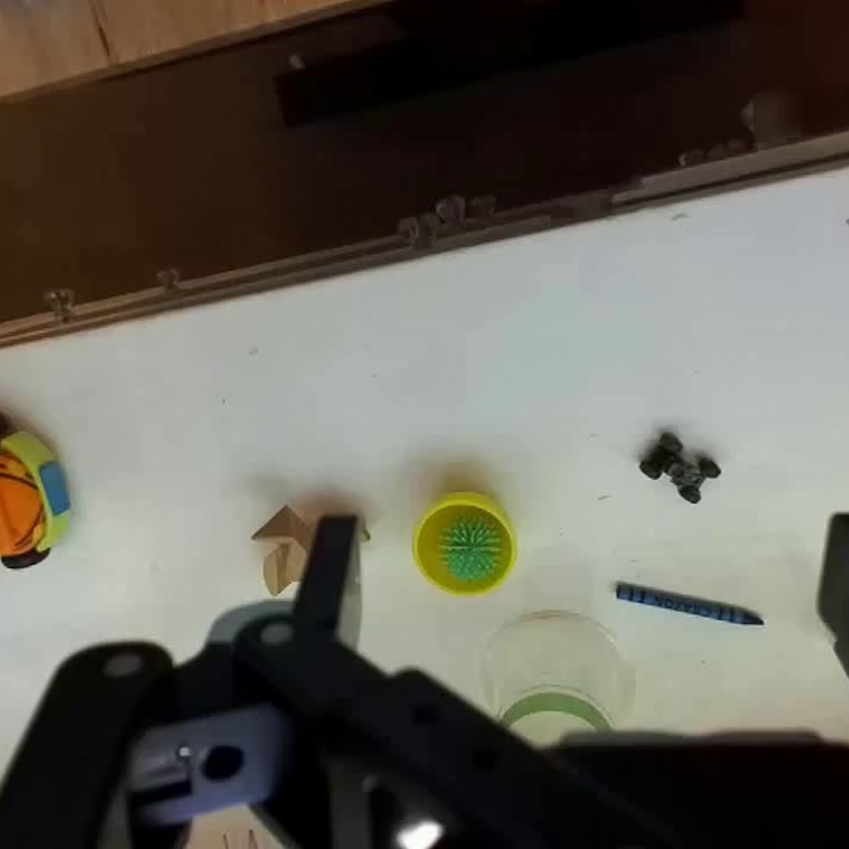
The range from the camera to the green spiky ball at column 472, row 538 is forty-eight centimetres.
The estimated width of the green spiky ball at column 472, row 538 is three centimetres.
